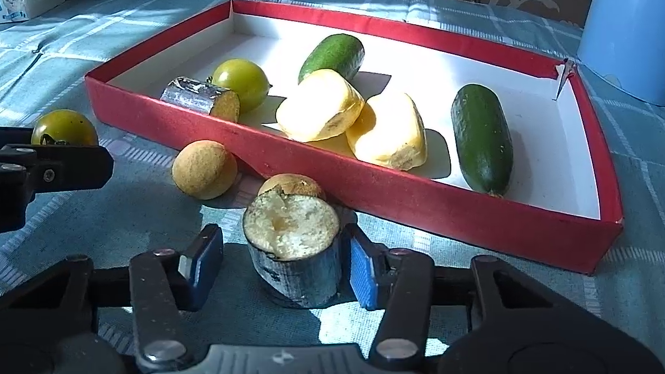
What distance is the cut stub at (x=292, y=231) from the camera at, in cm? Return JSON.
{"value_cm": 13.8}

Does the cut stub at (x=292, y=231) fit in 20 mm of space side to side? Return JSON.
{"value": false}

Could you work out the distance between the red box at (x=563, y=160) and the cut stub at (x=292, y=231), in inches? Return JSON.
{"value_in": 7.6}

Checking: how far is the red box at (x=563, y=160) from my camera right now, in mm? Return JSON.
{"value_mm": 210}

